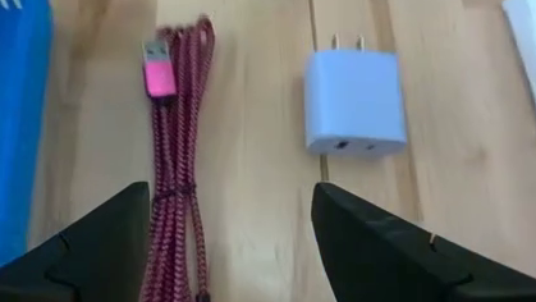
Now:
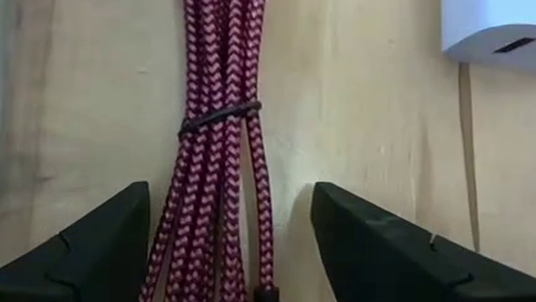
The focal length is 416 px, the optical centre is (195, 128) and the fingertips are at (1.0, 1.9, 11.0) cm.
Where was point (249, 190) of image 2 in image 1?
[191, 236]
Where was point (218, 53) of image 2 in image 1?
[170, 155]
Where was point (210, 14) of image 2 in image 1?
[166, 134]
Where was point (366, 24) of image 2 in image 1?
[263, 130]
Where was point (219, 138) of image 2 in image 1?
[172, 205]
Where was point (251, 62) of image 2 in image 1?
[189, 160]
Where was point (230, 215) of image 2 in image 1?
[178, 255]
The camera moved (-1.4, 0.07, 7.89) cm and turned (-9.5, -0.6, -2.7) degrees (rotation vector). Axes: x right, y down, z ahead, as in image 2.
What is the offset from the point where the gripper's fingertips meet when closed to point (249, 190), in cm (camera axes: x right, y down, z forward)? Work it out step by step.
Same point in image 1: (191, 236)
Lens distortion: small
Corrected for the turn = (191, 236) rotated by (9.5, 0.6, 2.7) degrees = (192, 165)
Parallax in x = 192 - 249 = -57 px
Pixels from centre = 192 - 195 = -3 px
Depth = (focal length * move right - pixels from centre * move ahead) / parallax = (416 * (-1.4) - (-3) * 7.89) / (-57) = (-582.4 - (-23.67)) / (-57) = -558.73 / (-57) = 9.8 cm
Right of the camera = (x - centre x) * depth / focal length = (249 - 195) * 9.8 / 416 = 1.3 cm
Down from the camera = (y - centre y) * depth / focal length = (190 - 128) * 9.8 / 416 = 1.5 cm
From the fingertips = (right, down, depth) - fingertips = (1.3, 1.5, 9.8) - (1.0, 1.9, 11.0) = (0.3, -0.4, -1.2) cm
Is that point where the fingertips would close? yes
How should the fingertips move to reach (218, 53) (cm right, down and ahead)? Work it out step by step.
Same point in image 1: (170, 155)
Lens distortion: small
Corrected for the turn = (170, 155) rotated by (9.5, 0.6, 2.7) degrees = (175, 85)
Parallax in x = 175 - 218 = -43 px
Pixels from centre = 175 - 195 = -20 px
Depth = (focal length * move right - pixels from centre * move ahead) / parallax = (416 * (-1.4) - (-20) * 7.89) / (-43) = (-582.4 - (-157.8)) / (-43) = -424.6 / (-43) = 9.9 cm
Right of the camera = (x - centre x) * depth / focal length = (218 - 195) * 9.9 / 416 = 0.5 cm
Down from the camera = (y - centre y) * depth / focal length = (53 - 128) * 9.9 / 416 = -1.8 cm
From the fingertips = (right, down, depth) - fingertips = (0.5, -1.8, 9.9) - (1.0, 1.9, 11.0) = (-0.5, -3.7, -1.1) cm
Is that point where the fingertips would close? no
